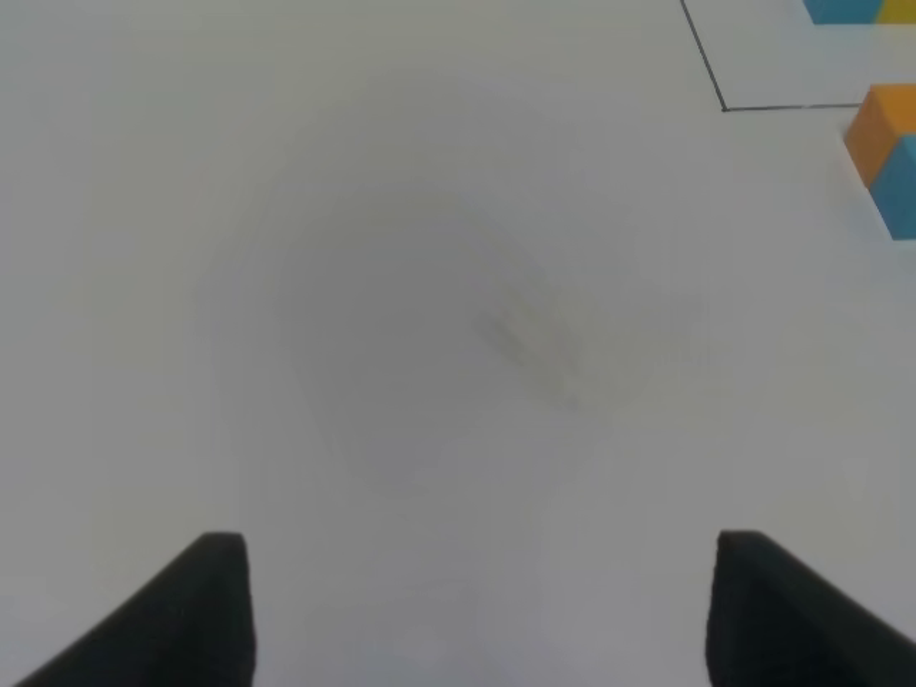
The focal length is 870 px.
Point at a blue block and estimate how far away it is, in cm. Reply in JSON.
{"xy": [895, 182], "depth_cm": 47.7}
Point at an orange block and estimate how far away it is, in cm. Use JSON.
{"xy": [885, 118], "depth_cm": 48.1}
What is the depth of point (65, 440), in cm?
39.2
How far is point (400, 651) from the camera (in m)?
0.341
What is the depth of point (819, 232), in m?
0.473
